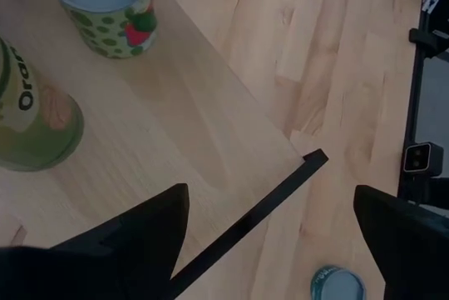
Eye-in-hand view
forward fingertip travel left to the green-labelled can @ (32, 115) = 4 cm
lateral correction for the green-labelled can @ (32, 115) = Left
